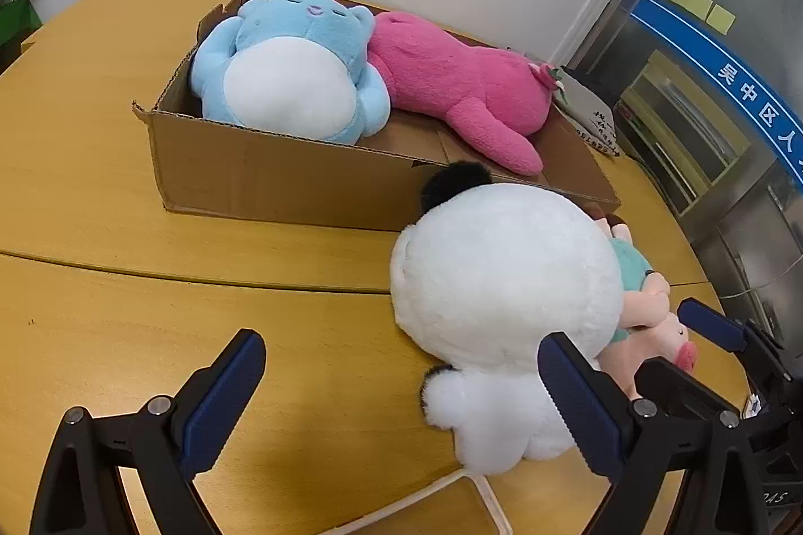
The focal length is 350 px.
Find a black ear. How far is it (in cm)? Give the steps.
Location: (464, 174)
Edge pixels: (421, 195), (484, 167)
Span in pixels = √((484 - 421)² + (195 - 167)²) = 69 px
Real span ≈ 4.8 cm
Distance from the camera = focal length · real span / span in pixels = 350 · 4.8 / 69 = 24.3 cm
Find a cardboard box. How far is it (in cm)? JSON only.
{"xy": [217, 169], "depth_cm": 20.2}
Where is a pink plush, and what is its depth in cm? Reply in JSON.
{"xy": [486, 93], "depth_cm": 39.2}
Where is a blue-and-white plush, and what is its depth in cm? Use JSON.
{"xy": [285, 65], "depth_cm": 21.9}
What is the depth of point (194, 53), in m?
0.224
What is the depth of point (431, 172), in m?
0.239
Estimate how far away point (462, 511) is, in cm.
17.0
